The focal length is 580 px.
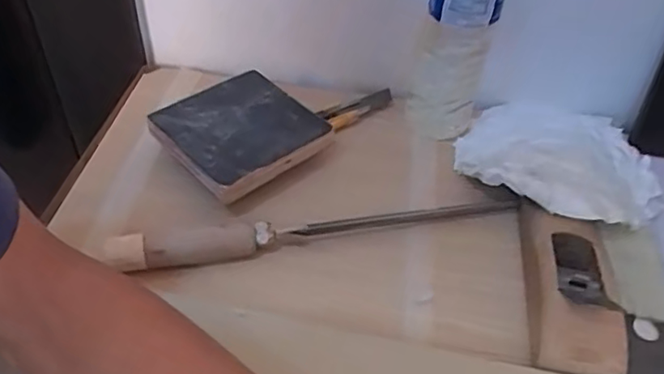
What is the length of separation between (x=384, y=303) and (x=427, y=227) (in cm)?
9.0

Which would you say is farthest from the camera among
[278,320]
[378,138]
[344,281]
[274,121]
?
[378,138]

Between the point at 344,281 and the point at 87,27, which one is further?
the point at 87,27

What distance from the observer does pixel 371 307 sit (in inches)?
16.92

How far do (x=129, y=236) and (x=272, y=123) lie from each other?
0.16m

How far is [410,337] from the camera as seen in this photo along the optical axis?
1.295 feet

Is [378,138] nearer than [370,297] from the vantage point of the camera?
No

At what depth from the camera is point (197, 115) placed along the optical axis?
50.1cm

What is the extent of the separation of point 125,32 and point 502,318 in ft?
1.43

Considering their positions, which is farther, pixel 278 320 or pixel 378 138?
pixel 378 138

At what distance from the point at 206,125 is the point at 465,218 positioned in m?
0.24

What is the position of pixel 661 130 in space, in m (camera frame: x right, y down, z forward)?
(0.327, -0.056, 0.577)

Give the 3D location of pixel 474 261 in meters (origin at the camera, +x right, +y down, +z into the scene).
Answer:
(0.114, 0.060, 0.464)

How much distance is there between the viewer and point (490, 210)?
0.51m

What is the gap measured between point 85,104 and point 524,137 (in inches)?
18.91

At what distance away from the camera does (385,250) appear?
0.47 meters

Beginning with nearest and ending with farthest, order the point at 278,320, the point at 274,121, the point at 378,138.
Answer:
1. the point at 278,320
2. the point at 274,121
3. the point at 378,138

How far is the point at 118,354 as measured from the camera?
0.29m

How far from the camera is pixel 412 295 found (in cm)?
43.0

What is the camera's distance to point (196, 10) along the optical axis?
1.864ft

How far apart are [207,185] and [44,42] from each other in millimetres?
298

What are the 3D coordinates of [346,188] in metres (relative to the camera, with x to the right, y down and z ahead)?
(0.013, 0.001, 0.519)

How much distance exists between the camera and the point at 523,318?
1.408ft
